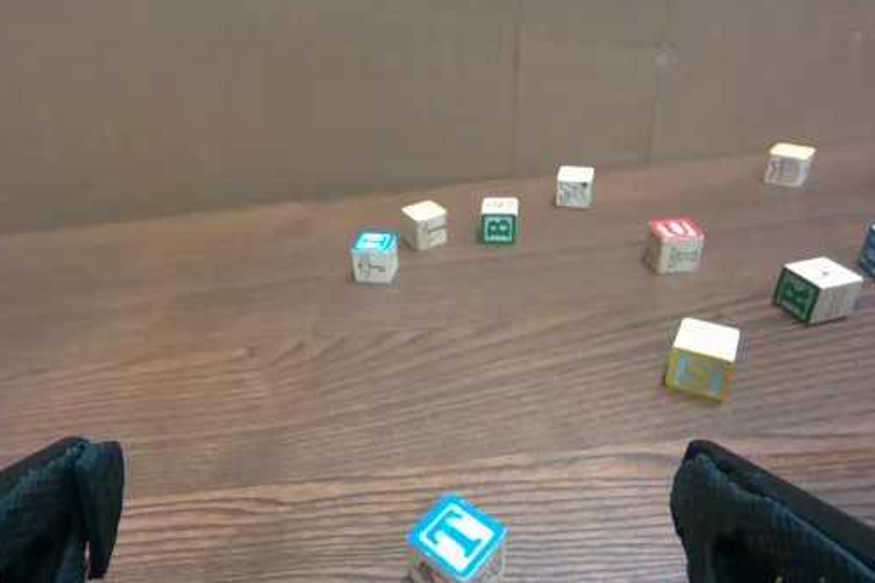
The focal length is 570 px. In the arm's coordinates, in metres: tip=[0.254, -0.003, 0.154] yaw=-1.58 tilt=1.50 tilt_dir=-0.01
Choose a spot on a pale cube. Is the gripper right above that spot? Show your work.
Pale cube: at (676, 240)
Going straight down, the gripper lands: below the image
Gap right in the image ≈ 0.215 m
Gap up in the image ≈ 0.307 m
Image right, in the arm's axes = (cos(yaw), sin(yaw)) = (cos(-1.58), sin(-1.58)) = (-0.009, -1.000)
Image up, in the arm's axes = (-sin(yaw), cos(yaw)) = (1.000, -0.009)
Move = gap right × image right + gap up × image up = 0.215 × (-0.009, -1.000) + 0.307 × (1.000, -0.009) = (0.305, -0.218) m
Goal = tip + move = (0.254, -0.003) + (0.305, -0.218) = (0.559, -0.221) m
Length of the move = √(0.305² + (-0.218)²) = 0.375 m
Lined up (within 0.02 m)? 0.375 ≥ 0.02, so no
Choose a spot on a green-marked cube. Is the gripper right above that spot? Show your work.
Green-marked cube: at (498, 206)
Going straight down, the gripper lands: below the image
Gap right in the image ≈ 0.098 m
Gap up in the image ≈ 0.389 m
Image right, in the arm's axes = (cos(yaw), sin(yaw)) = (cos(-1.58), sin(-1.58)) = (-0.009, -1.000)
Image up, in the arm's axes = (-sin(yaw), cos(yaw)) = (1.000, -0.009)
Move = gap right × image right + gap up × image up = 0.098 × (-0.009, -1.000) + 0.389 × (1.000, -0.009) = (0.388, -0.102) m
Goal = tip + move = (0.254, -0.003) + (0.388, -0.102) = (0.642, -0.105) m
Length of the move = √(0.388² + (-0.102)²) = 0.401 m
Lined up (within 0.02 m)? 0.401 ≥ 0.02, so no
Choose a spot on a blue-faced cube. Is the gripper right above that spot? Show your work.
Blue-faced cube: at (454, 538)
Going straight down, the gripper lands: below the image
Gap right in the image ≈ 0.022 m
Gap up in the image ≈ 0.077 m
Image right, in the arm's axes = (cos(yaw), sin(yaw)) = (cos(-1.58), sin(-1.58)) = (-0.009, -1.000)
Image up, in the arm's axes = (-sin(yaw), cos(yaw)) = (1.000, -0.009)
Move = gap right × image right + gap up × image up = 0.022 × (-0.009, -1.000) + 0.077 × (1.000, -0.009) = (0.077, -0.023) m
Goal = tip + move = (0.254, -0.003) + (0.077, -0.023) = (0.331, -0.026) m
Length of the move = √(0.077² + (-0.023)²) = 0.080 m
Lined up (within 0.02 m)? 0.080 ≥ 0.02, so no
